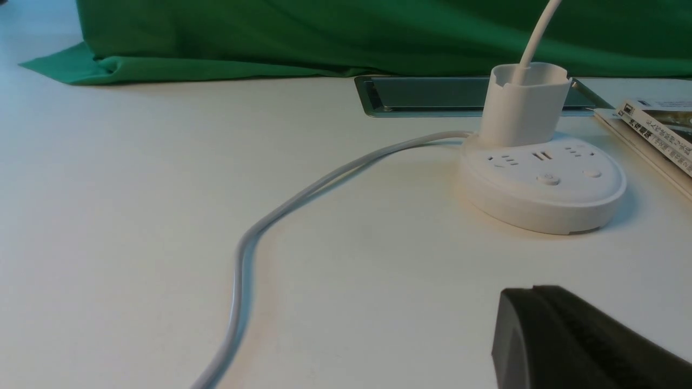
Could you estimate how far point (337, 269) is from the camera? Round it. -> 0.32 m
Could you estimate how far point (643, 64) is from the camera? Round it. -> 0.57 m
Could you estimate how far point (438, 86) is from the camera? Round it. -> 0.55 m
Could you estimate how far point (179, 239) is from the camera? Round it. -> 0.34 m
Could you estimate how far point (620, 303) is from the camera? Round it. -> 0.30 m
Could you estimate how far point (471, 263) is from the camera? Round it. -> 0.32 m
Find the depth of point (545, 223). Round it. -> 0.34 m
